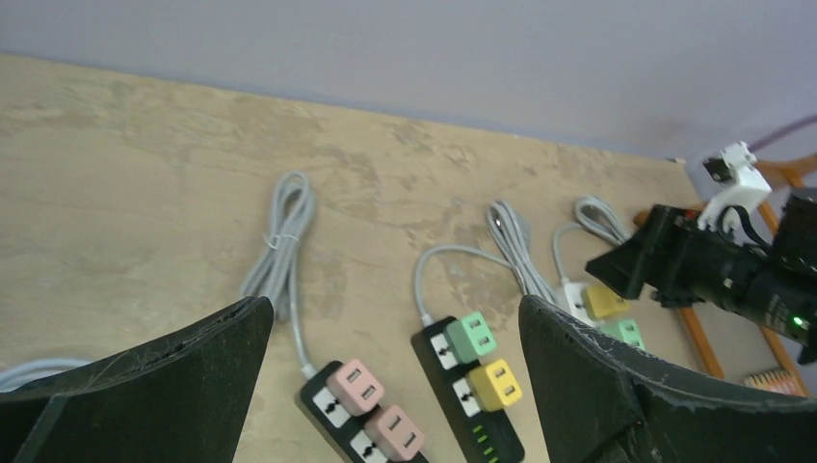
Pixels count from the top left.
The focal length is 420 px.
Are the fingers to the right of the green plug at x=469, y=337?

No

Would the gripper's fingertips be past the green plug after a 6 cm push forward?

No

Horizontally in the image, which side of the gripper is the yellow adapter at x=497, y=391 on?

Right

Would moving the gripper ahead by 3.6 cm carry its fingertips past the yellow adapter?

No

